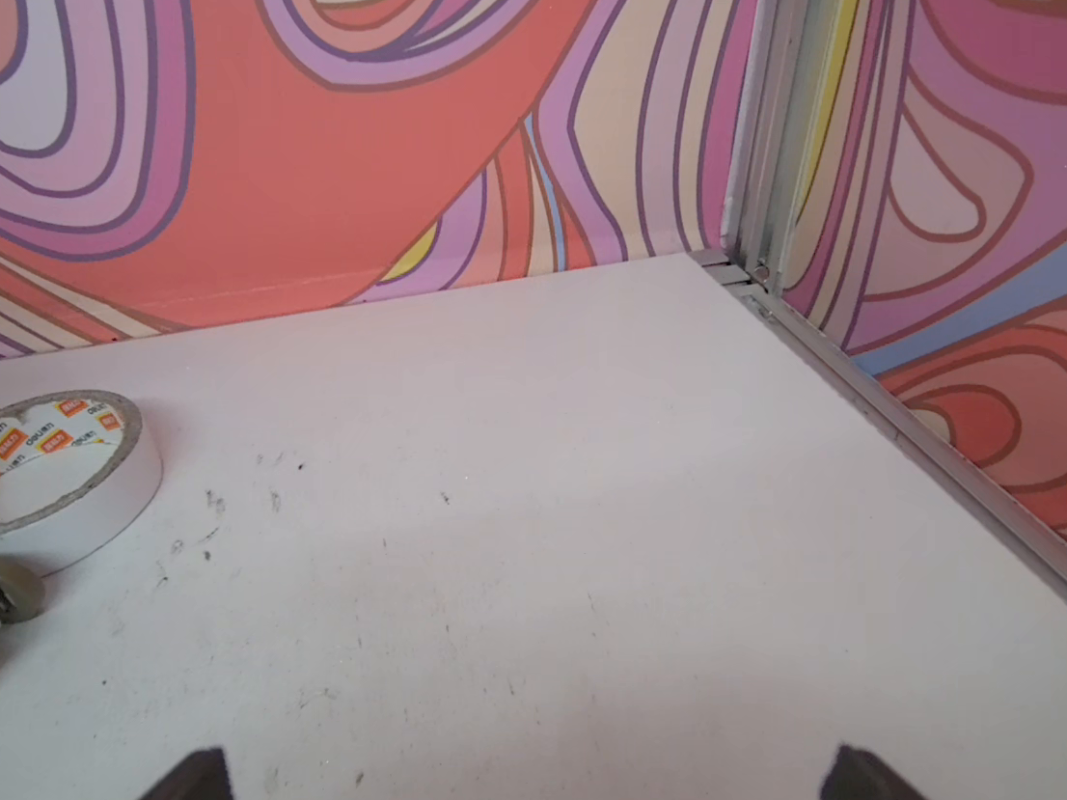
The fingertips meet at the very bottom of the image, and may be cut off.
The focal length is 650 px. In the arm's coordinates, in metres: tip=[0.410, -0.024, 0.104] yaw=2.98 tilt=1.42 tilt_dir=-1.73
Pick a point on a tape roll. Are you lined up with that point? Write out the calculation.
Tape roll: at (32, 485)
Spot straight below the gripper: below the image
Offset right in the image ≈ -0.223 m
Offset up in the image ≈ 0.180 m
Image right, in the arm's axes = (cos(yaw), sin(yaw)) = (cos(2.98), sin(2.98)) = (-0.987, 0.161)
Image up, in the arm's axes = (-sin(yaw), cos(yaw)) = (-0.161, -0.987)
Move = offset right × image right + offset up × image up = -0.223 × (-0.987, 0.161) + 0.180 × (-0.161, -0.987) = (0.191, -0.214) m
Goal = tip + move = (0.410, -0.024) + (0.191, -0.214) = (0.601, -0.238) m
Length of the move = √(0.191² + (-0.214)²) = 0.287 m
Lined up (within 0.02 m)? 0.287 ≥ 0.02, so no
